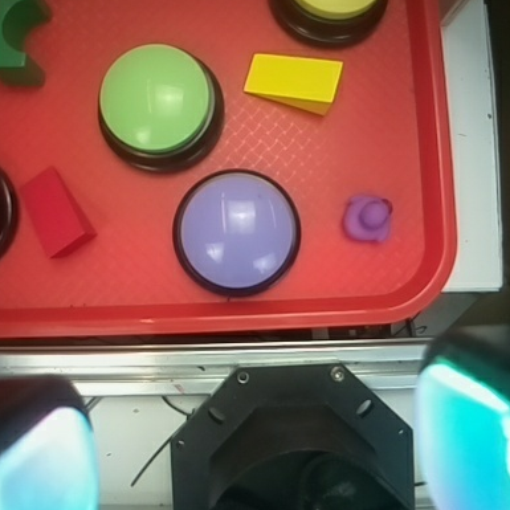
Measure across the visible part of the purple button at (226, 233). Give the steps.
Actual size: about 7.8 cm
Endpoints: (174, 233), (298, 233)
Size in the image = 298 - 174 = 124 px
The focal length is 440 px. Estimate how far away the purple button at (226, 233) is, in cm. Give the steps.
Distance = focal length * actual size / size in the image = 440 * 7.8 / 124 = 27.7 cm
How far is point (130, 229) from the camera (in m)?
0.294
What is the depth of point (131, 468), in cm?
28.8
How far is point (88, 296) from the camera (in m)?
0.292
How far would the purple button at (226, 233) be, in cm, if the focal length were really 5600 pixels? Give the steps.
Distance = focal length * actual size / size in the image = 5600 * 7.8 / 124 = 352.3 cm
